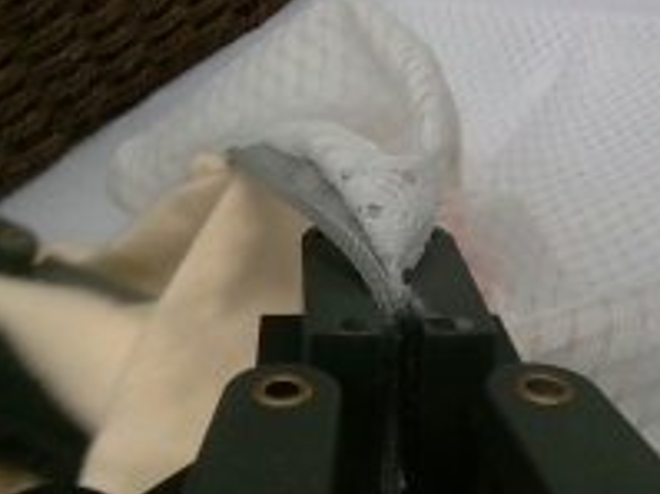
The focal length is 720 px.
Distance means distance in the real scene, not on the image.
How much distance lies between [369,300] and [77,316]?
56mm

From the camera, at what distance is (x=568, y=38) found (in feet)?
0.991

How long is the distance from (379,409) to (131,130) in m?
0.269

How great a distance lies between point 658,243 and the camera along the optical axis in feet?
0.727

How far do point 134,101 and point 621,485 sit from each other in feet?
1.023

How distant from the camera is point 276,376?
75 millimetres

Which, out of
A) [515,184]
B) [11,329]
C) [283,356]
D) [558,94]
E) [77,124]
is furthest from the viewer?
[77,124]

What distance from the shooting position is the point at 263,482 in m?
0.060

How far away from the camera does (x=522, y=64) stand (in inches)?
11.72

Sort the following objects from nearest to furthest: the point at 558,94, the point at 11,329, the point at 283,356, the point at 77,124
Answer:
1. the point at 283,356
2. the point at 11,329
3. the point at 558,94
4. the point at 77,124

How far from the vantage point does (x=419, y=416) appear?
8.1cm

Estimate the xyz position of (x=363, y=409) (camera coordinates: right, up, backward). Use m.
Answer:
(0.004, -0.019, -0.083)

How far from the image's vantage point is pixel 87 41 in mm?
305

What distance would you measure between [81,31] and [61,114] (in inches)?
1.41

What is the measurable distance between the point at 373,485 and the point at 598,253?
16.2cm

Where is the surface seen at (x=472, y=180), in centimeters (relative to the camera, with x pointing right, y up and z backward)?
(5.0, 2.3, -25.5)

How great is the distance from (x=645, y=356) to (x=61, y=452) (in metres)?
0.136

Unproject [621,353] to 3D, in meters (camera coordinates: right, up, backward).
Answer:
(0.072, -0.026, -0.176)

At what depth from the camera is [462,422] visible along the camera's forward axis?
82 mm

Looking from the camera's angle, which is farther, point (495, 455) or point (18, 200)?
point (18, 200)

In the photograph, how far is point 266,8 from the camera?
1.199 feet

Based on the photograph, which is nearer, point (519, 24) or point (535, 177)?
point (535, 177)

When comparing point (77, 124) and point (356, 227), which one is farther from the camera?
point (77, 124)
